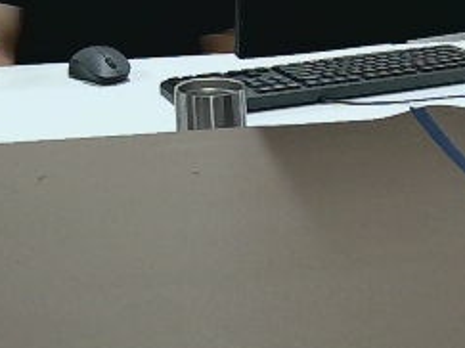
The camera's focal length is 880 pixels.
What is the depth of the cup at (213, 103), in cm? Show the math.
Physical size ≈ 5.6 cm
Opposite edges: (175, 103), (245, 103)
Apparent size = 245 - 175 = 70 px
Distance from the camera = focal length · physical size / apparent size = 880 · 5.6 / 70 = 70.4 cm
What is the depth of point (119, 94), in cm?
113.3
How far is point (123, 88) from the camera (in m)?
1.164
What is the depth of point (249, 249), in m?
0.471
